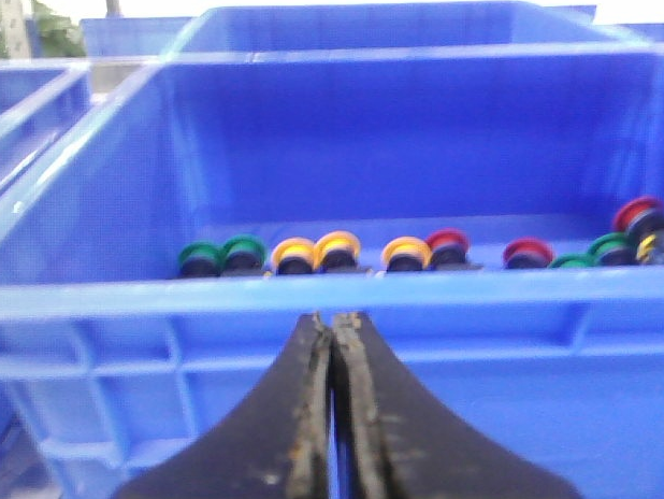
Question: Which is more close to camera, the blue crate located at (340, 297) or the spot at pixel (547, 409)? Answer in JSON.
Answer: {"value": "blue crate located at (340, 297)"}

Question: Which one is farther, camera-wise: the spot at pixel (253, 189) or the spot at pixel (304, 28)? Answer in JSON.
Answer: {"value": "spot at pixel (304, 28)"}

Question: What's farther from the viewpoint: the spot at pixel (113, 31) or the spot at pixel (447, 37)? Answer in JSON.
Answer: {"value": "spot at pixel (113, 31)"}

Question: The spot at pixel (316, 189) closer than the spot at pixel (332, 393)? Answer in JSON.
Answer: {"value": false}

